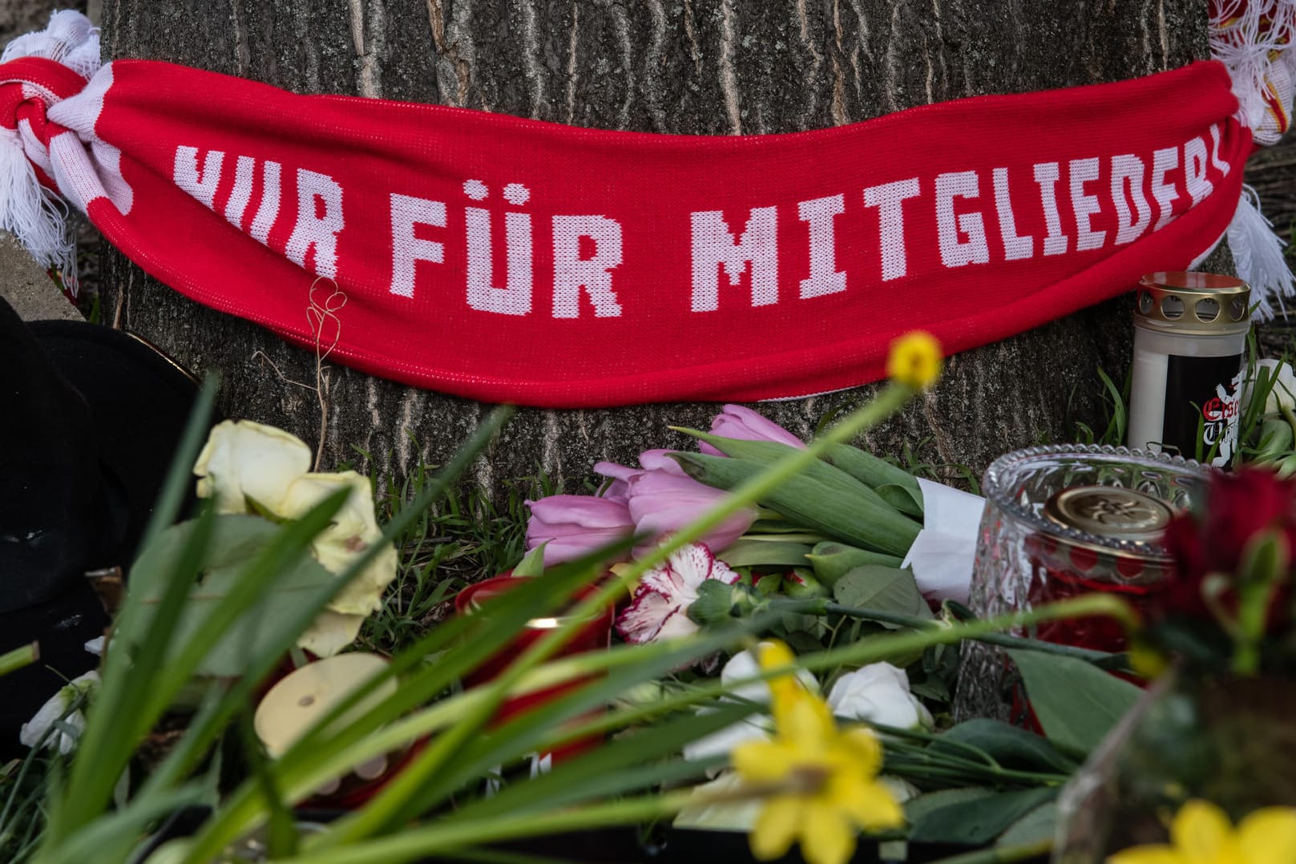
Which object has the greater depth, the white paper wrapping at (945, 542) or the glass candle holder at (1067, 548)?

white paper wrapping

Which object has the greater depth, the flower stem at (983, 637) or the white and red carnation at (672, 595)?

white and red carnation

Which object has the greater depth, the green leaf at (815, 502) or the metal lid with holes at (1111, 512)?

green leaf

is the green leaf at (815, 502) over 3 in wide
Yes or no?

no

